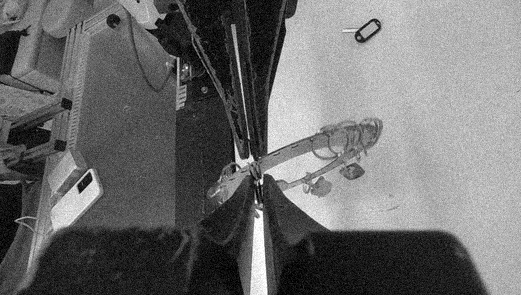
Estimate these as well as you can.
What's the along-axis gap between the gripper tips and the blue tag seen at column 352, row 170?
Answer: 0.139 meters.
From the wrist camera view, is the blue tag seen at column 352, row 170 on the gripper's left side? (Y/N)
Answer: N.
